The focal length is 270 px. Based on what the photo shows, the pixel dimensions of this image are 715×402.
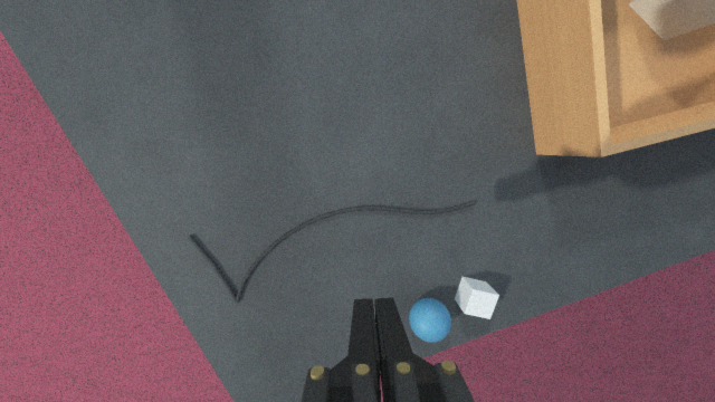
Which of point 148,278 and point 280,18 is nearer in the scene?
point 280,18

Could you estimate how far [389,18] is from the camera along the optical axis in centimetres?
24.3

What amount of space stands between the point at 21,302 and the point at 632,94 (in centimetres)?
170.4

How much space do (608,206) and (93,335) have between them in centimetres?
152.2

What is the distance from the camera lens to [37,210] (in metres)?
0.897

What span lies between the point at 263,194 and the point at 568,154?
0.284 metres

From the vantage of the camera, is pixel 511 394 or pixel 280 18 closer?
pixel 280 18

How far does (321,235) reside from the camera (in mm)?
283

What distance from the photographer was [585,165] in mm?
272

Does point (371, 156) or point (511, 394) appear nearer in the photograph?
point (371, 156)

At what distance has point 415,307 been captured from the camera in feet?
0.911

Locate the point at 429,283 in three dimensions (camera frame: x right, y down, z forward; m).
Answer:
(0.080, 0.091, 0.296)

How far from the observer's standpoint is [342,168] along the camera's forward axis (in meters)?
0.269

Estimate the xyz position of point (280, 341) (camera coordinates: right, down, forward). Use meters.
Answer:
(-0.088, 0.162, 0.308)

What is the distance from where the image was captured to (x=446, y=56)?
0.250 meters

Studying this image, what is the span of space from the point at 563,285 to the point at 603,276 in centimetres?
4.5

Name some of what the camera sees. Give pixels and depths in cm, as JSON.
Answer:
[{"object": "ball", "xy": [429, 319], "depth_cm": 26.2}, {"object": "cube", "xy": [476, 297], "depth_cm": 26.9}, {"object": "bin", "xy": [631, 73], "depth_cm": 25.3}]

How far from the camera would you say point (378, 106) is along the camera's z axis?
0.258m
